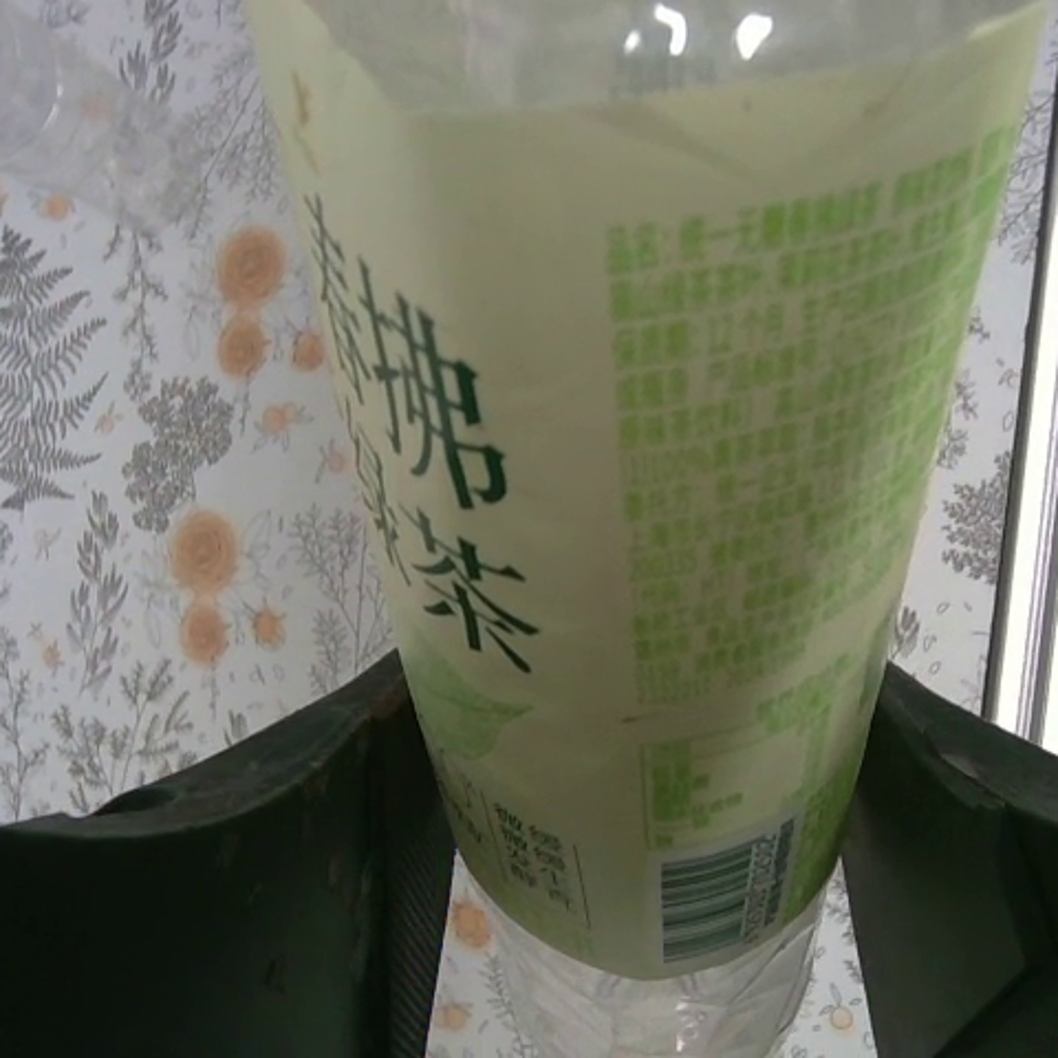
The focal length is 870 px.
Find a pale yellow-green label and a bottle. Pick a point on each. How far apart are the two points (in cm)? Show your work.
Pale yellow-green label: pixel (649, 336), depth: about 5.1 cm
Bottle: pixel (36, 111), depth: about 38.0 cm
Difference in the image plane: about 32.0 cm
Depth difference = 38.0 - 5.1 = 32.9 cm
Straight-line distance = sqrt(difference in the image plane^2 + depth difference^2) = sqrt(32.0^2 + 32.9^2) = 45.9 cm
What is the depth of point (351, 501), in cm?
42.1
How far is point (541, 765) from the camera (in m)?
0.079
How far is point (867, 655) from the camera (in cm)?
8.4
